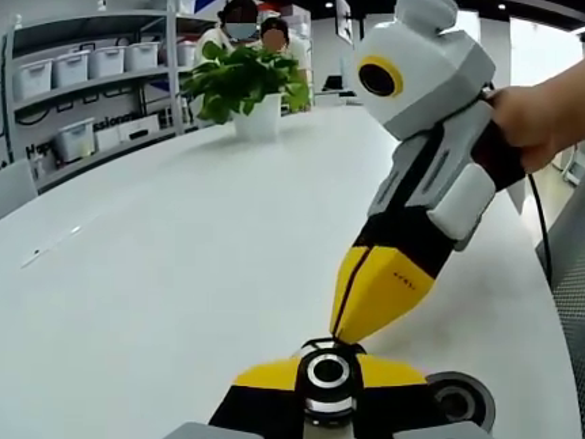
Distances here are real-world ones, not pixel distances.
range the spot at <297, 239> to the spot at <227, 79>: 0.609 metres.
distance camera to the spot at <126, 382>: 0.132 metres.
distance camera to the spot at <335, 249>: 0.242 metres.
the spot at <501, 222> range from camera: 0.251 metres.
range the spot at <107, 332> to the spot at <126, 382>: 0.055 metres.
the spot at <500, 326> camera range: 0.135 metres.
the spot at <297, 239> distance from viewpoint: 0.264 metres.
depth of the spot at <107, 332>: 0.171 metres.
